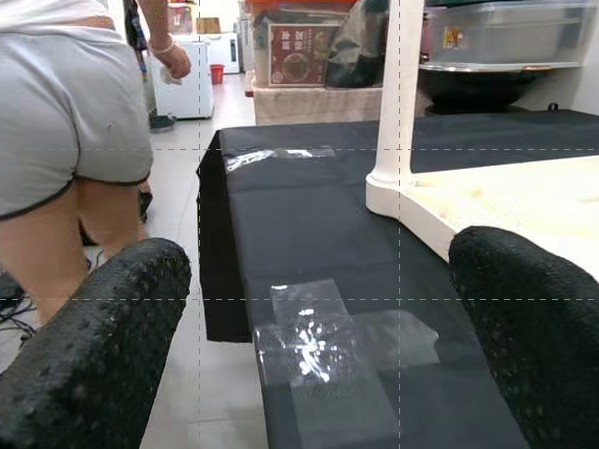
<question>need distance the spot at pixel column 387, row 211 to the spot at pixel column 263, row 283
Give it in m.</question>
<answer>I'd say 0.177 meters.</answer>
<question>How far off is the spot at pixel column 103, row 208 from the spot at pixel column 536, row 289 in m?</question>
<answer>About 0.850 meters, straight-line.</answer>
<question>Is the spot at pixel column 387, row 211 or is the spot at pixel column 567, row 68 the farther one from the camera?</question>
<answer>the spot at pixel column 567, row 68</answer>
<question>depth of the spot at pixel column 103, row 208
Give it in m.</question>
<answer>The depth is 0.811 meters.</answer>
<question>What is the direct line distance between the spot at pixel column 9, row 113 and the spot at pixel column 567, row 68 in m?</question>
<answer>Around 1.150 meters, point to point.</answer>
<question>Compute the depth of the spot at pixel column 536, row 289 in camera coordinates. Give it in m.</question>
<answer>0.072 meters or so.</answer>
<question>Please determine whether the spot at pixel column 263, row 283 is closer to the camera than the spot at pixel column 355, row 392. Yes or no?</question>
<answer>No</answer>
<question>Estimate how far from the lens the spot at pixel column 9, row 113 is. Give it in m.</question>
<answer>0.559 meters, roughly.</answer>
